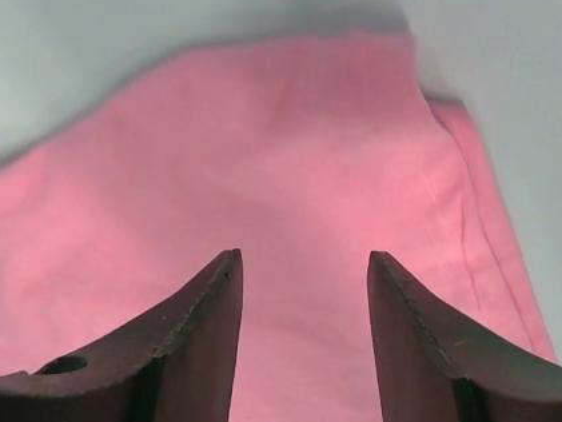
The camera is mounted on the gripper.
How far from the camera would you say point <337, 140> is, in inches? 7.8 inches
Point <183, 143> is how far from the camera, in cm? 21.2 centimetres
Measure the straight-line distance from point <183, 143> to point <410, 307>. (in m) 0.141 metres
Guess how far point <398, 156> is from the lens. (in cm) 19.7 centimetres
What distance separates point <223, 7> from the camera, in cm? 18.5 centimetres
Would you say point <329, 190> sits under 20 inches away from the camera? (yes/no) yes
